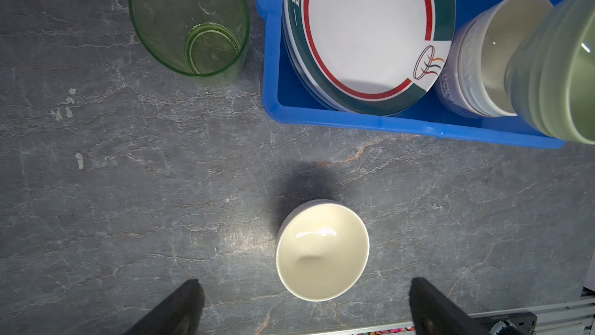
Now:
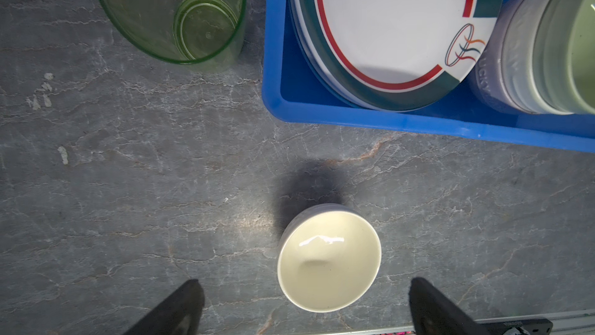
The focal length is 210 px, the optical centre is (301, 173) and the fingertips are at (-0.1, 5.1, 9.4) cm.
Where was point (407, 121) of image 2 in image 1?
[381, 121]
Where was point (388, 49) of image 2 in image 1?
[366, 65]
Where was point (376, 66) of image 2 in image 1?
[356, 80]
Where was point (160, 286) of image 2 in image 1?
[163, 286]
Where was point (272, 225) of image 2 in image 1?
[269, 224]
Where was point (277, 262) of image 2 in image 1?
[274, 259]
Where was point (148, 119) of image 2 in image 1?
[158, 127]
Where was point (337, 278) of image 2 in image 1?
[330, 271]
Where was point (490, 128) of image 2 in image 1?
[450, 127]
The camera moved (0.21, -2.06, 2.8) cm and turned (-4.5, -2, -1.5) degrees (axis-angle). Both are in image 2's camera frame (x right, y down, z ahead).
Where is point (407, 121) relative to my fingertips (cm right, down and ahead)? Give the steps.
In image 1: (381, 121)
Lens distortion: small
Corrected for the turn = (381, 121) rotated by (4.5, 2, 1.5) degrees = (393, 105)
Shift in y = 105 − 121 = -16 px
Pixels from centre = 105 − 173 = -68 px
Depth = (focal length × move down − pixels from centre × move ahead) ÷ shift = (210 × (-2.06) − (-68) × 2.8) ÷ (-16) = (-432.6 − (-190.4)) ÷ (-16) = -242.2 ÷ (-16) = 15.1 cm
Right of the camera ≈ 7.6 cm
Down from the camera ≈ -3.5 cm
Offset = (right, down, depth) − fingertips = (7.6, -3.5, 15.1) − (-0.1, 5.1, 9.4) = (7.7, -8.6, 5.7) cm
Between the fingers? no
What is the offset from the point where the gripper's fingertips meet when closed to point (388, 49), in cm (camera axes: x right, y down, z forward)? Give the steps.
In image 1: (366, 65)
Lens distortion: small
Corrected for the turn = (366, 65) rotated by (4.5, 2, 1.5) degrees = (381, 44)
Shift in x = 381 − 388 = -7 px, too small to triangulate
Estimated depth ≈ 20.2 cm
Right of the camera ≈ 8.4 cm
Down from the camera ≈ -11.1 cm
Offset = (right, down, depth) − fingertips = (8.4, -11.1, 20.2) − (-0.1, 5.1, 9.4) = (8.5, -16.2, 10.8) cm
Between the fingers? no
